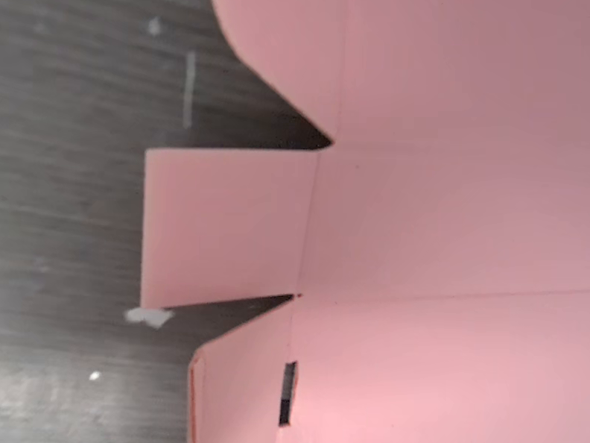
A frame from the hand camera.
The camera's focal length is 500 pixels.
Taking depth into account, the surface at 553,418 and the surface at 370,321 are 8.6 cm apart.
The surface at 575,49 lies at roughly 15.4 cm from the camera.
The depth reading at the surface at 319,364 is 15.1 cm.
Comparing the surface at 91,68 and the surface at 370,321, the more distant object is the surface at 370,321.
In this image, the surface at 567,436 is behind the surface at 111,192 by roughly 7.4 cm.
